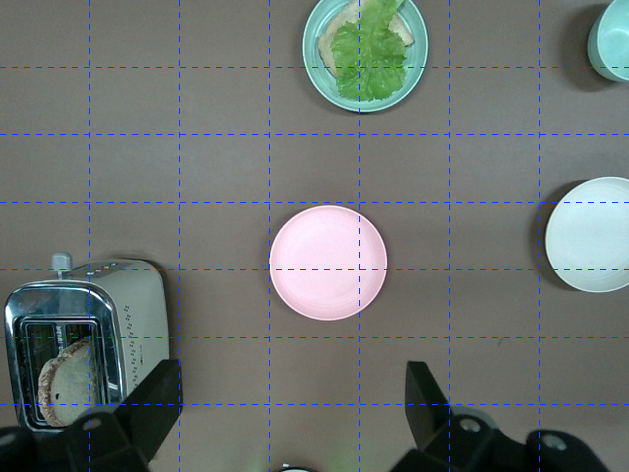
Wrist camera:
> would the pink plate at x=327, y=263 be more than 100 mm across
Yes.
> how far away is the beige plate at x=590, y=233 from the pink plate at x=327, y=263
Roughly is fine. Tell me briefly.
About 458 mm.
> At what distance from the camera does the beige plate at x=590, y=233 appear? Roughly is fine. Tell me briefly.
It's 655 mm away.
